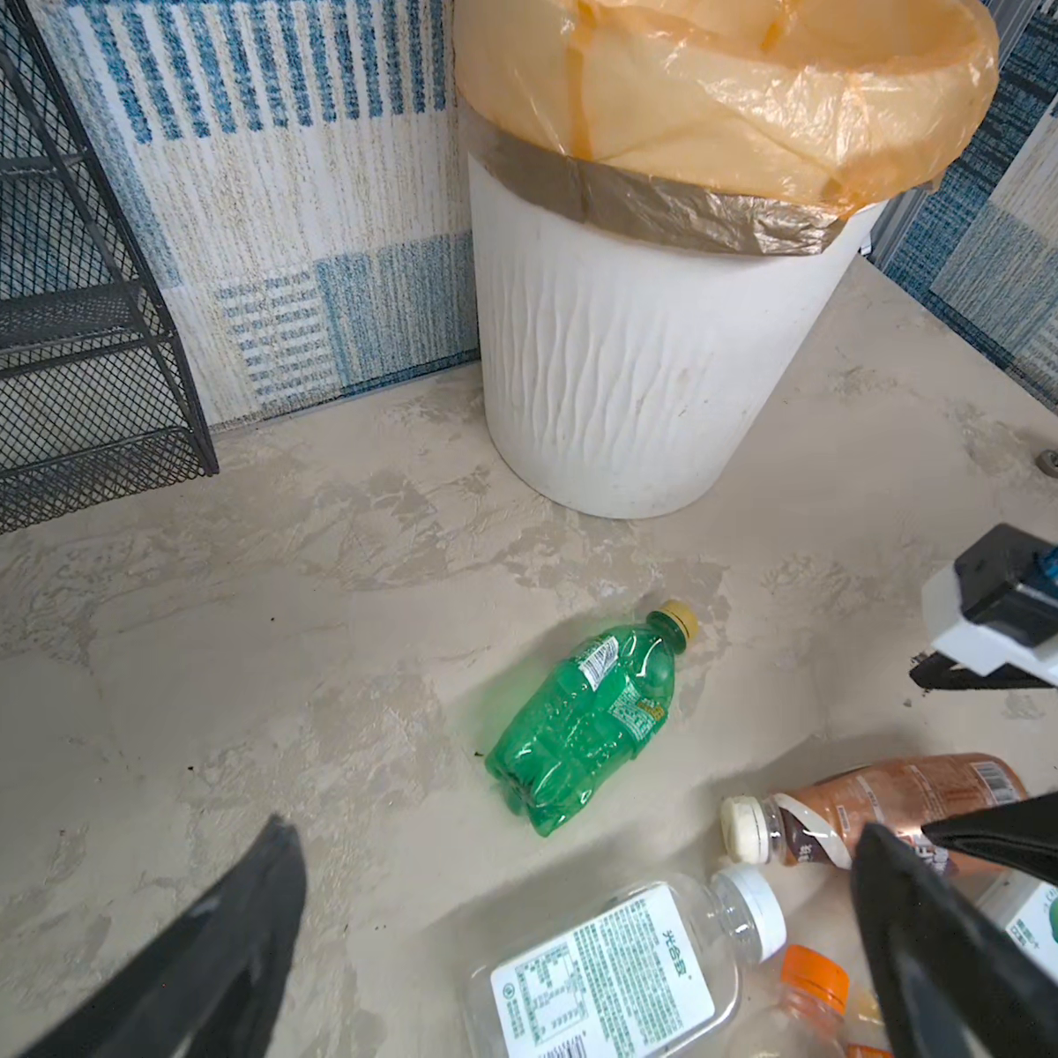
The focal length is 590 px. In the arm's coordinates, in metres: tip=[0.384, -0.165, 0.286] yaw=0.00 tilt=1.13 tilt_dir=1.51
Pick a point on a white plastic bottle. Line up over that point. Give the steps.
White plastic bottle: pixel (624, 982)
Going straight down, the gripper lands at: (512, 951)
Error right in the image ≈ 0.053 m
Error up in the image ≈ -0.011 m
Image right, in the arm's axes = (cos(yaw), sin(yaw)) = (cos(0.00), sin(0.00)) = (1.000, 0.000)
Image up, in the arm's axes = (-sin(yaw), cos(yaw)) = (0.000, 1.000)
Move = error right * image right + error up * image up = 0.053 * (1.000, 0.000) + (-0.011) * (0.000, 1.000) = (0.053, -0.011) m
Target = tip + move = (0.384, -0.165) + (0.053, -0.011) = (0.437, -0.176) m
Distance to move = sqrt(0.053^2 + (-0.011)^2) = 0.054 m
Lined up before the move (within 0.02 m)? 0.054 >= 0.02, so no
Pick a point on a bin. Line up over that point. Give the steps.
Bin: pixel (695, 145)
Going straight down, the gripper lands at: (512, 951)
Error right in the image ≈ 0.049 m
Error up in the image ≈ 0.231 m
Image right, in the arm's axes = (cos(yaw), sin(yaw)) = (cos(0.00), sin(0.00)) = (1.000, 0.000)
Image up, in the arm's axes = (-sin(yaw), cos(yaw)) = (0.000, 1.000)
Move = error right * image right + error up * image up = 0.049 * (1.000, 0.000) + 0.231 * (0.000, 1.000) = (0.049, 0.231) m
Target = tip + move = (0.384, -0.165) + (0.049, 0.231) = (0.433, 0.066) m
Distance to move = sqrt(0.049^2 + 0.231^2) = 0.236 m
Lined up before the move (within 0.02 m)? 0.236 >= 0.02, so no
